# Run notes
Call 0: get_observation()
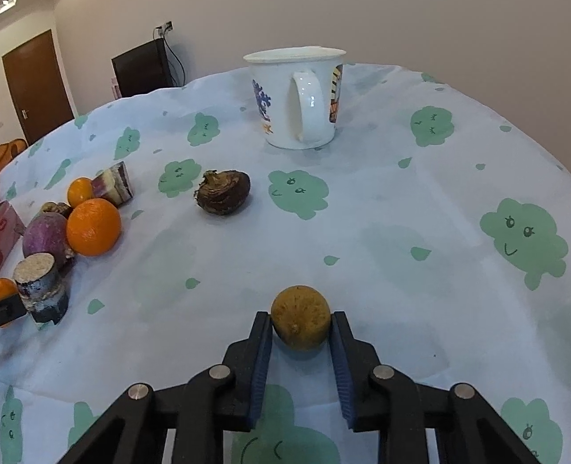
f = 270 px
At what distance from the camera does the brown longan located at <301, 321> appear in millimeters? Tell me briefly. 106 millimeters, roughly.
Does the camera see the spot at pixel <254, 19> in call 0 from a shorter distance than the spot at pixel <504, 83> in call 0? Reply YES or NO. NO
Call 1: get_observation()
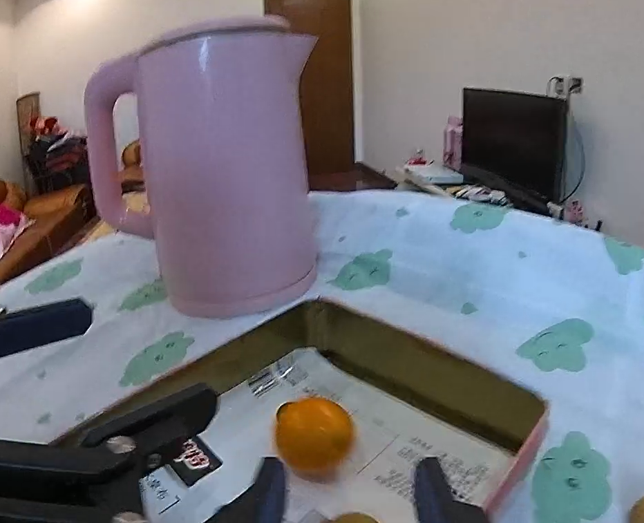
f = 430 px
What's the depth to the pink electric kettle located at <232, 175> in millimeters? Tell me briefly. 299 millimeters from the camera.
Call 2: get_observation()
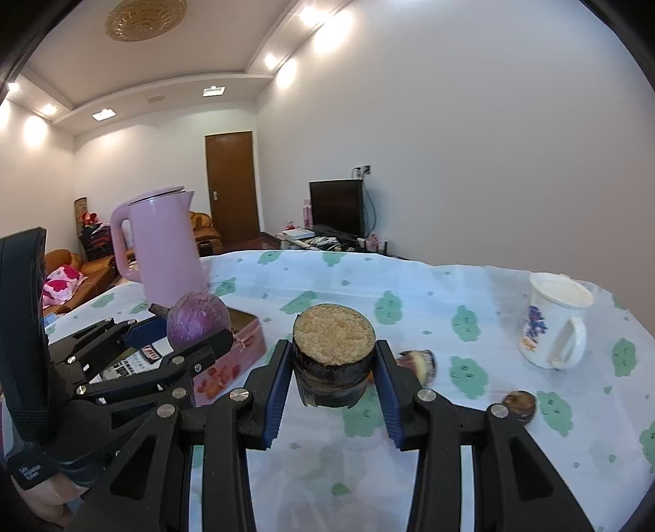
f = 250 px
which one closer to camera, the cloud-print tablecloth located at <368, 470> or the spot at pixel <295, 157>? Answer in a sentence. The cloud-print tablecloth located at <368, 470> is in front.
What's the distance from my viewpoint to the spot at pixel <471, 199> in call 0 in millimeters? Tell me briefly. Close to 159 millimeters.
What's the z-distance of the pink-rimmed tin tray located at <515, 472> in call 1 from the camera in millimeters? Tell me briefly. Roughly 127 millimeters.
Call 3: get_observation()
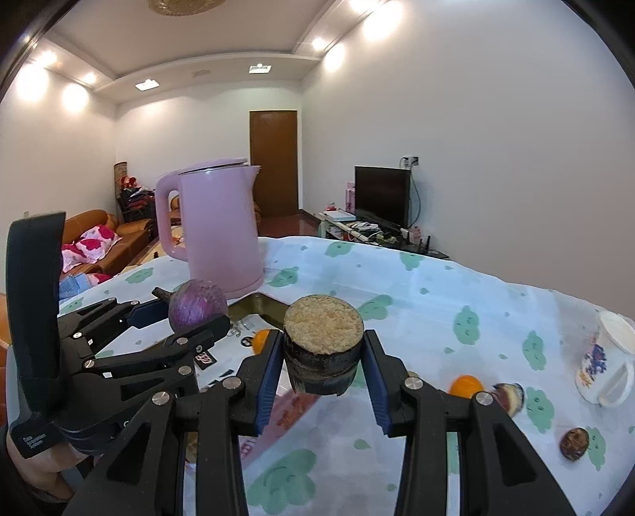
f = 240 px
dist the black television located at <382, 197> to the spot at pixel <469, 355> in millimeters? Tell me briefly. Looks like 1815 millimeters.
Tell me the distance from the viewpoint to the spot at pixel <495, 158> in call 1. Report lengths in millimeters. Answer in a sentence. Its depth is about 1876 millimeters.
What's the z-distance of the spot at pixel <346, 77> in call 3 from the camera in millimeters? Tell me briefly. Somewhere near 2170 millimeters.
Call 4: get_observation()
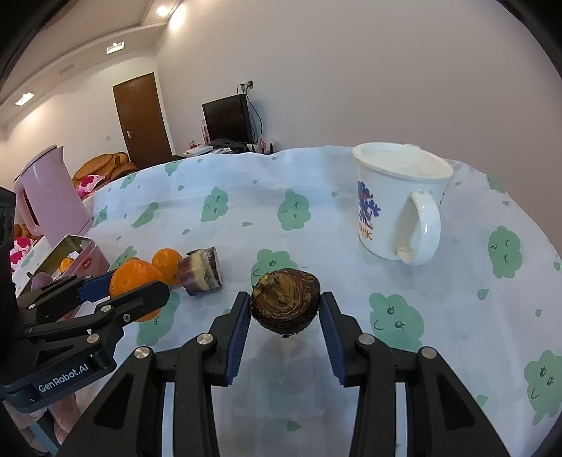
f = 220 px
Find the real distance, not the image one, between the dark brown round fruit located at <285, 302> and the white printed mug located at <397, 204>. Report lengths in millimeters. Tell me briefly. 119 millimeters or so.
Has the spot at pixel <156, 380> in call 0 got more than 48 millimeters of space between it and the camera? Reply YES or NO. YES
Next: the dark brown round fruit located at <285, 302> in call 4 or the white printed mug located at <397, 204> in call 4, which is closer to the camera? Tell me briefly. The dark brown round fruit.
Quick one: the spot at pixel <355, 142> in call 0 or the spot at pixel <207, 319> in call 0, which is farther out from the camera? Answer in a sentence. That's the spot at pixel <355, 142> in call 0.
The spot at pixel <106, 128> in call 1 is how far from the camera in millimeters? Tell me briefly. About 326 millimeters.
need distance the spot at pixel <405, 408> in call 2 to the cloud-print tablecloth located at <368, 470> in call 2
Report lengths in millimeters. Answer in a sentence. My estimate is 132 millimeters.
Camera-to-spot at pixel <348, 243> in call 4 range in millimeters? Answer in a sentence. It's 226 millimeters away.
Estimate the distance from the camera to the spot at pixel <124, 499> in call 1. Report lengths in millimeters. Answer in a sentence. I'd say 82 millimeters.
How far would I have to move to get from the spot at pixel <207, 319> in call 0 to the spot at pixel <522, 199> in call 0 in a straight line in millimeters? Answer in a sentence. My estimate is 212 millimeters.
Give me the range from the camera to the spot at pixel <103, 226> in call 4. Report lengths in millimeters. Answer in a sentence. The depth is 339 millimeters.
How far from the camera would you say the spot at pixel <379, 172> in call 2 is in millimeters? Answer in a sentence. It's 1670 millimeters away.
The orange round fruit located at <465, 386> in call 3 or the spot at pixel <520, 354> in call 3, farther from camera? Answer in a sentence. The spot at pixel <520, 354> in call 3 is further.
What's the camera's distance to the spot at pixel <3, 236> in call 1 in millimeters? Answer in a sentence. It's 2052 millimeters away.
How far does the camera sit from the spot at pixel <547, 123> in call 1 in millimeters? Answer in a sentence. That's 1486 millimeters.
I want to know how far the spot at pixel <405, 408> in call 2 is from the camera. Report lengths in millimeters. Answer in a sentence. Its depth is about 71 millimeters.
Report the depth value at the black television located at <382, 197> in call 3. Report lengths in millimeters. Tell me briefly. Roughly 1888 millimeters.
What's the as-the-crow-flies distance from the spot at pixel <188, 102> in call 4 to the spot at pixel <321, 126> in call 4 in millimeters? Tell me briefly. Straight line: 2225 millimeters.
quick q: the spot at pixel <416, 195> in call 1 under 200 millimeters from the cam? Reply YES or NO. NO
